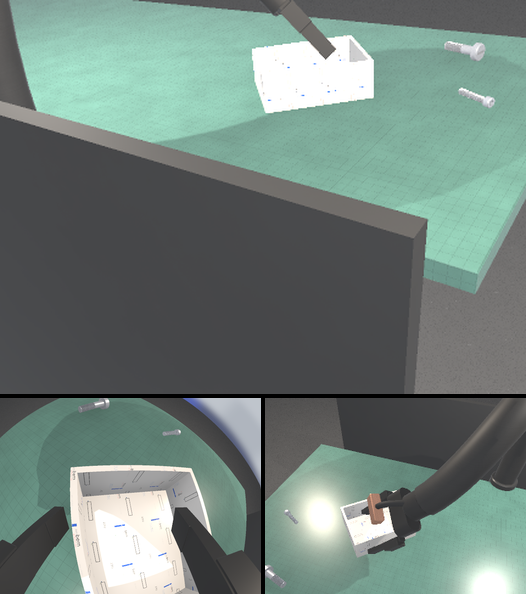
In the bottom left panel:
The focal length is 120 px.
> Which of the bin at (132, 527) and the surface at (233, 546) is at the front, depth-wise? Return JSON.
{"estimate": "bin at (132, 527)"}
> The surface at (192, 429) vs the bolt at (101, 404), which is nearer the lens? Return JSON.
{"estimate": "bolt at (101, 404)"}
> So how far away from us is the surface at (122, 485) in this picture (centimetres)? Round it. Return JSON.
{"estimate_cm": 13}
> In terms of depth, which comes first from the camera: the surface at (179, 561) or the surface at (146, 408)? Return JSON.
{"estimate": "surface at (179, 561)"}
